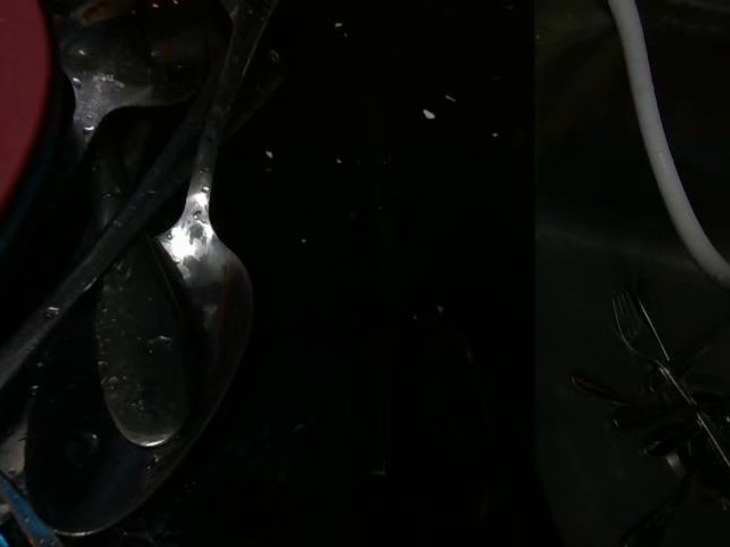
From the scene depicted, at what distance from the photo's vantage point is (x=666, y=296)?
0.391 metres

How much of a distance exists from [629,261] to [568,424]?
158 millimetres

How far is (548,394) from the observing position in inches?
13.40

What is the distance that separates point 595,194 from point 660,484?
215mm

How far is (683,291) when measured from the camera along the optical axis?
1.294 feet

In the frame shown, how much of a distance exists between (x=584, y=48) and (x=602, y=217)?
159mm

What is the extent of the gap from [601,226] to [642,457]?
7.06 inches

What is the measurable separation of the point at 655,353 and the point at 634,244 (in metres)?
0.094

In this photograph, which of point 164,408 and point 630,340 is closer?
point 164,408

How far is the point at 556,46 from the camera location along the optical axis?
25.0 cm

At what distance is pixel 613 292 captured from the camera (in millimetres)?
385

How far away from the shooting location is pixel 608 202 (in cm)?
36.7

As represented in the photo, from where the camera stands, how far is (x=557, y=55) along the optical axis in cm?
25.4

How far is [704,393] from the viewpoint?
1.174 ft

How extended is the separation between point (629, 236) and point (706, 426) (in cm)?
15.8

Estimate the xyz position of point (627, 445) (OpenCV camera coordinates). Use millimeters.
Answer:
(186, 126, 331)

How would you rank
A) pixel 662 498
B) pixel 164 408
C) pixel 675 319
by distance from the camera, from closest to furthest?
pixel 164 408 → pixel 662 498 → pixel 675 319

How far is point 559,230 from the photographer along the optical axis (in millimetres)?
379

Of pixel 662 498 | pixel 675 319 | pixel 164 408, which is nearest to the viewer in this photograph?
pixel 164 408

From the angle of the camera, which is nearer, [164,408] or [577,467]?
[164,408]

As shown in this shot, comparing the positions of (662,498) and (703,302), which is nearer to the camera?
(662,498)

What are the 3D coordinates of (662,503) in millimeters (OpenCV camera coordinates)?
(200, 160, 314)

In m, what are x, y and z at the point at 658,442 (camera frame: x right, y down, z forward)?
(0.211, 0.126, 0.335)
